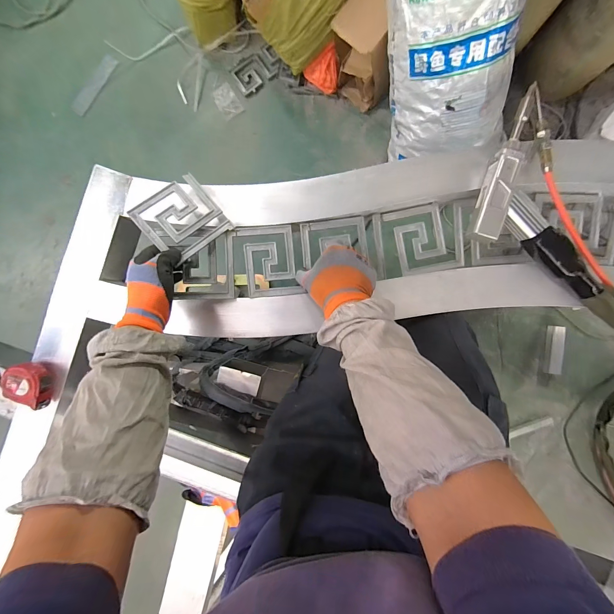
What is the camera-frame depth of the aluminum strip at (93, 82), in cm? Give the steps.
Opposite edges: (113, 56), (75, 113)
Physical span across the view ≈ 25.0 cm
Span in pixels = √((113 − 75)² + (113 − 56)²) = 69 px
Focal length ≈ 290 px
Depth = focal length × physical span / span in pixels = 290 × 25.0 / 69 = 105.1 cm
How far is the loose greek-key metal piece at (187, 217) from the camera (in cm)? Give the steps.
Opposite edges: (150, 241), (212, 198)
Physical span across the view ≈ 12.3 cm
Span in pixels = √((212 − 150)² + (241 − 198)²) = 75 px
Depth = focal length × physical span / span in pixels = 290 × 12.3 / 75 = 47.6 cm
